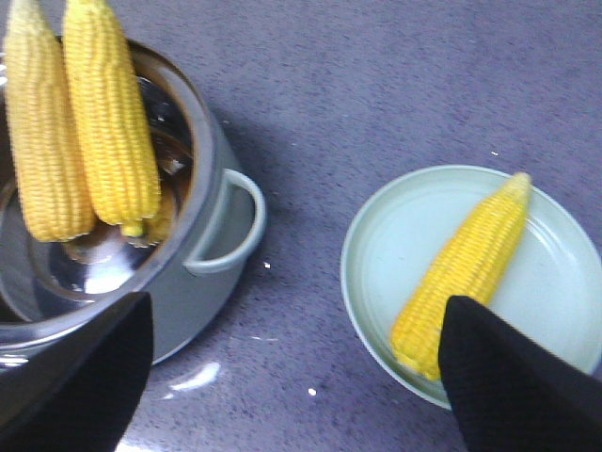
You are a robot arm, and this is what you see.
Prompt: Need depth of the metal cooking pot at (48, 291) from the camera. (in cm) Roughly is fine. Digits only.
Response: 38

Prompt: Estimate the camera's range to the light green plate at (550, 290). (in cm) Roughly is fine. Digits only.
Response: 38

